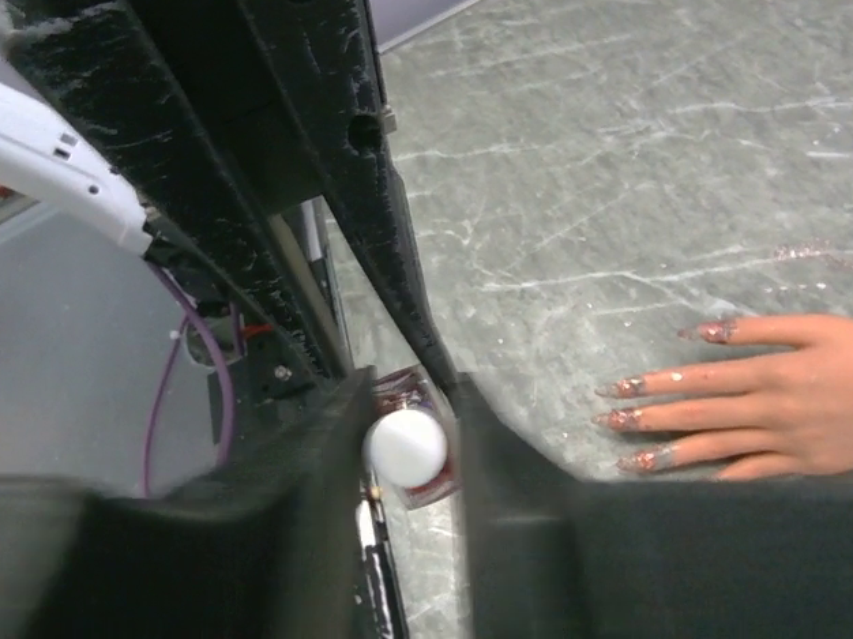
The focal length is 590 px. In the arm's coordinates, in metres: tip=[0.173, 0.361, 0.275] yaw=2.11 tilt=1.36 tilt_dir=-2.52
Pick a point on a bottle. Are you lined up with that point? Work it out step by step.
Bottle: at (410, 448)
Spot straight below the gripper: (410, 385)
Offset right in the image ≈ 0.009 m
Offset up in the image ≈ -0.022 m
Image right, in the arm's axes = (cos(yaw), sin(yaw)) = (cos(2.11), sin(2.11)) = (-0.513, 0.858)
Image up, in the arm's axes = (-sin(yaw), cos(yaw)) = (-0.858, -0.513)
Move = offset right × image right + offset up × image up = 0.009 × (-0.513, 0.858) + (-0.022) × (-0.858, -0.513) = (0.014, 0.019) m
Goal = tip + move = (0.173, 0.361) + (0.014, 0.019) = (0.187, 0.380) m
Distance to move = √(0.014² + 0.019²) = 0.024 m
Lined up (within 0.02 m)? 0.024 ≥ 0.02, so no
